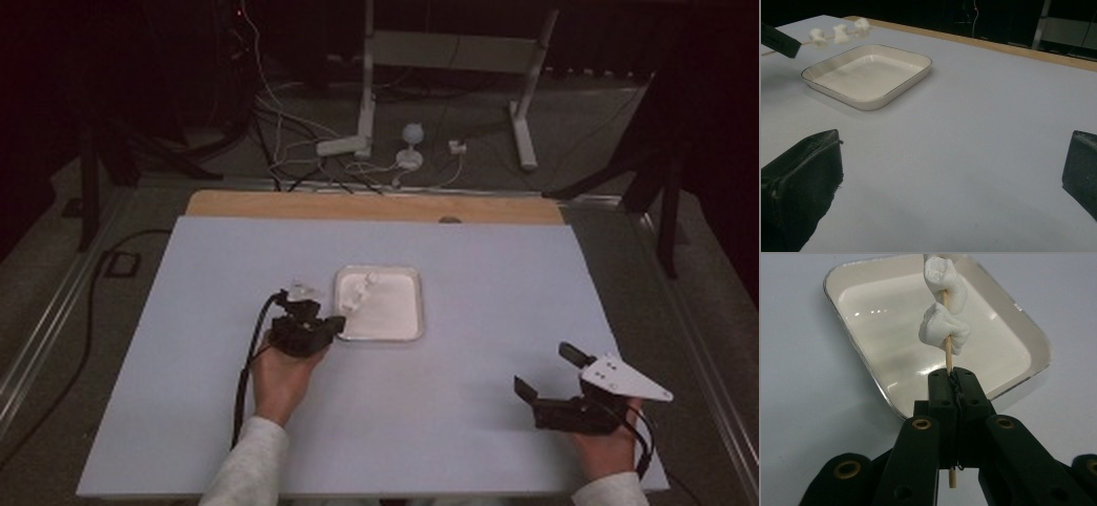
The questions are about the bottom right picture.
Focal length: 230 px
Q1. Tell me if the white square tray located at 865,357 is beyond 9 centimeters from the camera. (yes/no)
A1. Yes.

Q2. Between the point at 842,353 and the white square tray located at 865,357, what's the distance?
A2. 2.8 centimeters.

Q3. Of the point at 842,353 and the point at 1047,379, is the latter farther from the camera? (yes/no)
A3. Yes.

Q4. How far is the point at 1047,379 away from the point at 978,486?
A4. 11.5 centimeters.

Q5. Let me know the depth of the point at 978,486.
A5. 13.8 centimeters.

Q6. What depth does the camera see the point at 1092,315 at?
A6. 26.9 centimeters.

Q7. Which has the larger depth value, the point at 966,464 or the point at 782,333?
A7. The point at 782,333.

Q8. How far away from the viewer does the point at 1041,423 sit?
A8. 17.4 centimeters.

